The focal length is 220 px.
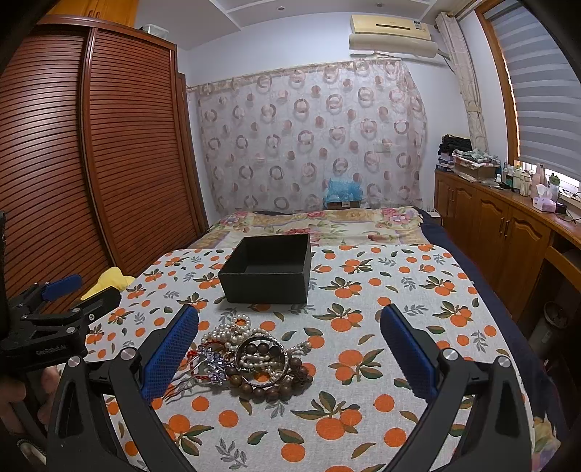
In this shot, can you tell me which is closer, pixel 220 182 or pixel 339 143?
pixel 339 143

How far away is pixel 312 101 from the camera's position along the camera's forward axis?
181.2 centimetres

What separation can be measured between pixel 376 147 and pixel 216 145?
163.3 cm

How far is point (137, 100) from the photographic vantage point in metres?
0.795

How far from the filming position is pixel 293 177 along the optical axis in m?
2.168

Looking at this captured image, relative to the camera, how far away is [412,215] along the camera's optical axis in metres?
1.297

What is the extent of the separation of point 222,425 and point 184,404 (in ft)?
0.176

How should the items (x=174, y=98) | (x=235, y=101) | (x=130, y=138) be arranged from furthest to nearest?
(x=235, y=101) > (x=174, y=98) > (x=130, y=138)

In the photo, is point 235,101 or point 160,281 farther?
point 235,101

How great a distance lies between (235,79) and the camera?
5.887ft

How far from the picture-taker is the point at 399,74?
1483 millimetres

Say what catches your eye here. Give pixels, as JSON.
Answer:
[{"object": "brown bead bracelet", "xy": [275, 387]}, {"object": "silver bangle", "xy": [261, 359]}, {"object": "pearl strand", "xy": [231, 328]}]

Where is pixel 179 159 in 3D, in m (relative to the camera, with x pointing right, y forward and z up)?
(-0.708, 1.246, 0.555)

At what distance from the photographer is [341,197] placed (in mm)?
2059

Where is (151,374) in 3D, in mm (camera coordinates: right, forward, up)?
(-51, 61, -49)

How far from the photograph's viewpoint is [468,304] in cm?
24.7

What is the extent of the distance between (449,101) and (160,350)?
2.622m

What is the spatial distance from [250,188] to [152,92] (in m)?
1.487
